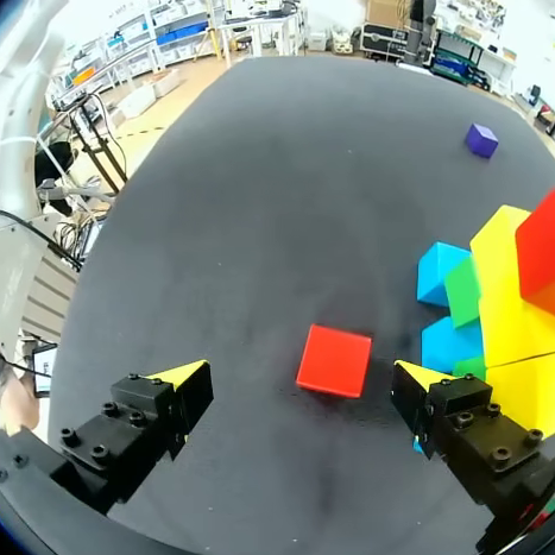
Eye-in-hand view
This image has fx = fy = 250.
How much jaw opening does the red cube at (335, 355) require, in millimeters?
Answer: approx. 30 mm
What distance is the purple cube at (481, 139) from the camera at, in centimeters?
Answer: approx. 21.3 cm
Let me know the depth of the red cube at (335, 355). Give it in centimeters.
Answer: approx. 11.2 cm
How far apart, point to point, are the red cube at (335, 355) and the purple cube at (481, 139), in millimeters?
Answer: approx. 295 mm
